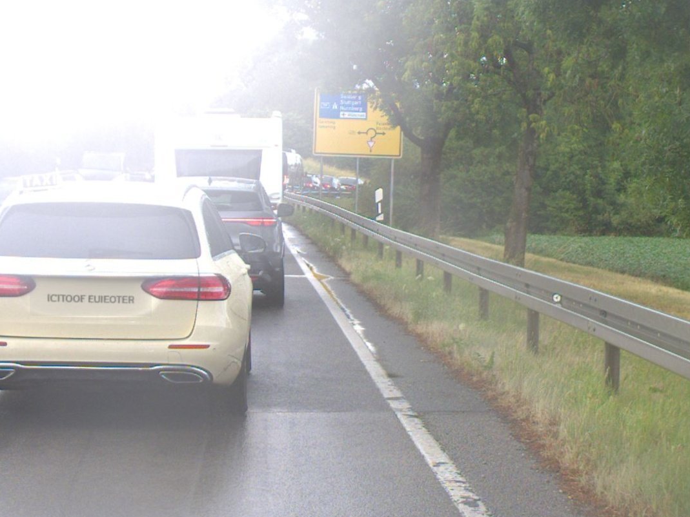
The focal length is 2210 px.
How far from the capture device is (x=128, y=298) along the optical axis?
12.8m

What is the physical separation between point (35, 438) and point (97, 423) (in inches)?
23.4

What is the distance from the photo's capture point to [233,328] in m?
12.9

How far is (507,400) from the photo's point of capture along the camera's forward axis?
49.0 feet

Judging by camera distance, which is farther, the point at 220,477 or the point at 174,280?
the point at 174,280

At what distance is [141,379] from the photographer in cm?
1275

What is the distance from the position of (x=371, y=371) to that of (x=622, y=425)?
4.74 metres

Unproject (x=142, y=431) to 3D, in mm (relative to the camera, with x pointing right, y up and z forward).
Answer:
(-1195, -1014, 13016)

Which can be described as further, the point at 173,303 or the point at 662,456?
the point at 173,303

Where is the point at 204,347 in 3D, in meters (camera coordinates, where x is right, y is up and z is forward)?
(-0.81, -0.51, 12.79)

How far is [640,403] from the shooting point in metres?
14.2

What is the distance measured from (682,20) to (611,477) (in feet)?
36.7

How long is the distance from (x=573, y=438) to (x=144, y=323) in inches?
100

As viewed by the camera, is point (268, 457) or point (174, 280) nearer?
point (268, 457)

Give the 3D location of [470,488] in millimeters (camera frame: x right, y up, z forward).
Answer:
(621, -1126, 10962)

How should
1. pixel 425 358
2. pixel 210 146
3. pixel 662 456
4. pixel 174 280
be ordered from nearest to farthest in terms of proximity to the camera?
pixel 662 456, pixel 174 280, pixel 425 358, pixel 210 146

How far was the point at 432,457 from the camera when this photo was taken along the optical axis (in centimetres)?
1192

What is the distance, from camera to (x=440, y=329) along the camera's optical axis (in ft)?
70.6

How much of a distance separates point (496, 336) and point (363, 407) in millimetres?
5706

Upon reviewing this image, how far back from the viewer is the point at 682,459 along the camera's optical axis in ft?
35.6

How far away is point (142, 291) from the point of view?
1282cm

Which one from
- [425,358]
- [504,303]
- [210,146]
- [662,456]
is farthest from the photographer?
[210,146]

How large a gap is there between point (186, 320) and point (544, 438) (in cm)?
217
